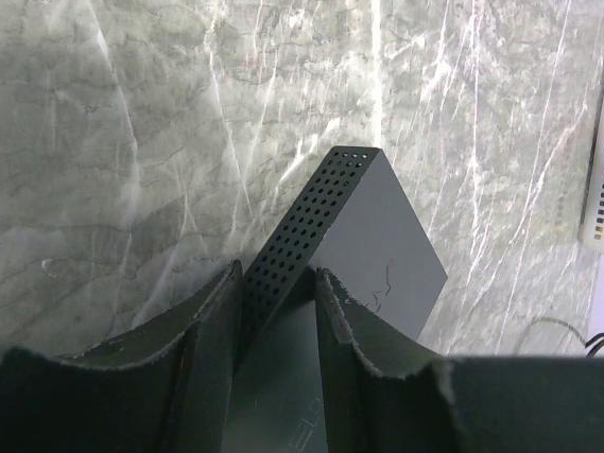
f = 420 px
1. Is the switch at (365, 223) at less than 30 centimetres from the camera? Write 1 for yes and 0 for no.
1
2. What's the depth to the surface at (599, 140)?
roughly 50.3 centimetres
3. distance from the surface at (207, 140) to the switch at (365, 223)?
roughly 7.7 centimetres
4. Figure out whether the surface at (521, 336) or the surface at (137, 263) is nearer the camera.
the surface at (137, 263)
